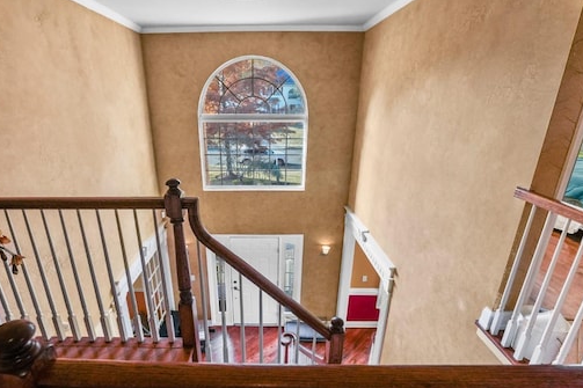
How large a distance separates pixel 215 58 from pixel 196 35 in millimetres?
374

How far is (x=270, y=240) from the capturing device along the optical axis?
210 inches

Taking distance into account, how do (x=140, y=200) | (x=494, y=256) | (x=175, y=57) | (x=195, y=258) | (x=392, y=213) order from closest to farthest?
1. (x=140, y=200)
2. (x=494, y=256)
3. (x=392, y=213)
4. (x=175, y=57)
5. (x=195, y=258)

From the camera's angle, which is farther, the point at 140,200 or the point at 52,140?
the point at 52,140

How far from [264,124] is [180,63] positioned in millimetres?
1481

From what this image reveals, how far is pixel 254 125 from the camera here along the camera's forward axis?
4.87 metres

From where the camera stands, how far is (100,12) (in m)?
3.04

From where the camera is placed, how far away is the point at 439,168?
254 centimetres

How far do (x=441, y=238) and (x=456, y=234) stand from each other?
19 centimetres

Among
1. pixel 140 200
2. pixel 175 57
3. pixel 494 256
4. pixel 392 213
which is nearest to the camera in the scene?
pixel 140 200

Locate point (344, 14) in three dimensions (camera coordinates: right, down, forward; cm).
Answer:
(60, -208, 377)

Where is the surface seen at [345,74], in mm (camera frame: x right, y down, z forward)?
(749, -1688, 4591)

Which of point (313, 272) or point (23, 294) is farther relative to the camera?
point (313, 272)

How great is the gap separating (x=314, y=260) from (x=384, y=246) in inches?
79.8

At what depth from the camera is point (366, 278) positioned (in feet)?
19.4

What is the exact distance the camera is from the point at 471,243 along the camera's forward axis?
217 centimetres

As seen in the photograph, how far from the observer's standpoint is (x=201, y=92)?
14.8ft

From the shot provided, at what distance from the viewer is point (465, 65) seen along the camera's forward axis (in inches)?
88.3

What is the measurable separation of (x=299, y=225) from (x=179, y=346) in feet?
12.1

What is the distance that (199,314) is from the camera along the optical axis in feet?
17.6

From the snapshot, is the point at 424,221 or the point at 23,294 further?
the point at 424,221

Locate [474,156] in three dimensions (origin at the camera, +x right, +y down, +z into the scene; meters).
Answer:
(1.17, -0.23, 2.15)

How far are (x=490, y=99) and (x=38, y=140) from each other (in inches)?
121
